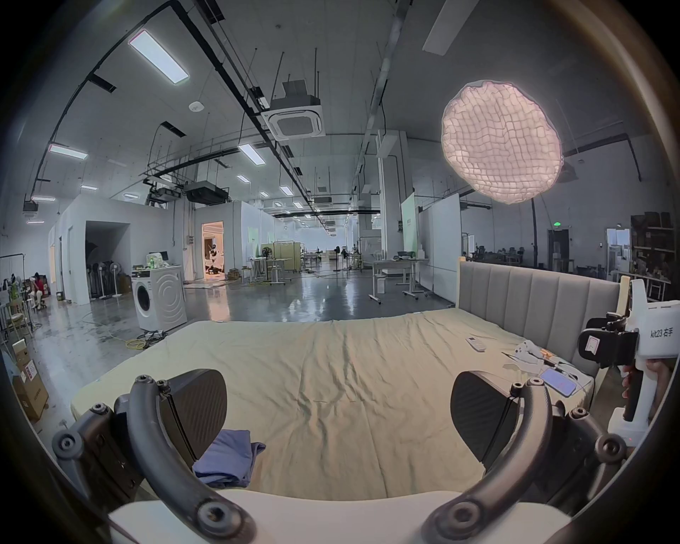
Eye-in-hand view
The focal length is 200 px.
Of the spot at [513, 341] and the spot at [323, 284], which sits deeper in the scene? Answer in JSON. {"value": "spot at [323, 284]"}
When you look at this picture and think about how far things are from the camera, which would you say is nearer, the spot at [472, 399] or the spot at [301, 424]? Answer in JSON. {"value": "spot at [472, 399]"}
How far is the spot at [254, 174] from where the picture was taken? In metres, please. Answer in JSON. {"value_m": 6.6}
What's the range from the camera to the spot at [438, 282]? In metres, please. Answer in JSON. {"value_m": 3.5}
